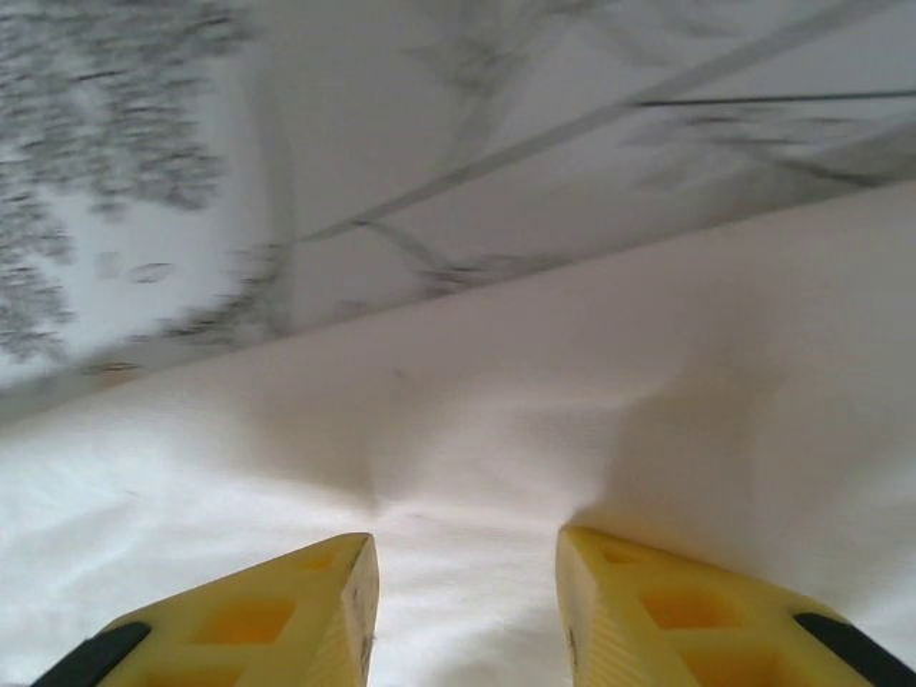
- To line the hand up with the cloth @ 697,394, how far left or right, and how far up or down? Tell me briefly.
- Correction is 28 mm to the right and 37 mm up.
